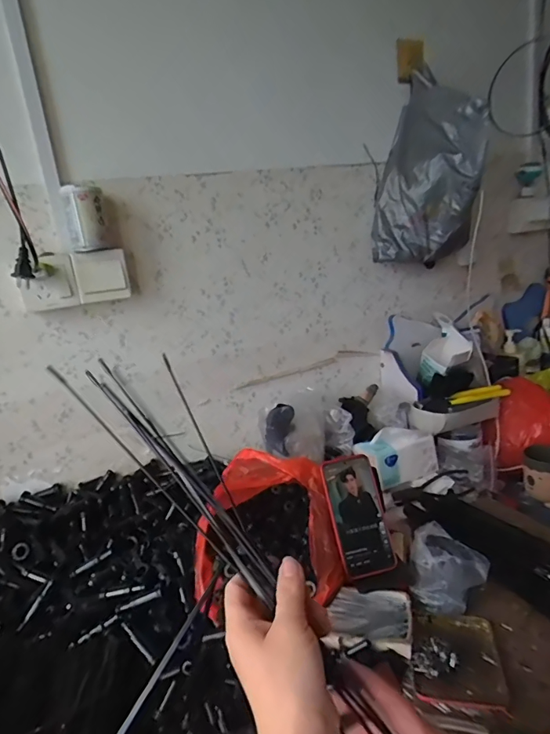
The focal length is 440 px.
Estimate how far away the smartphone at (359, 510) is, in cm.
63.6
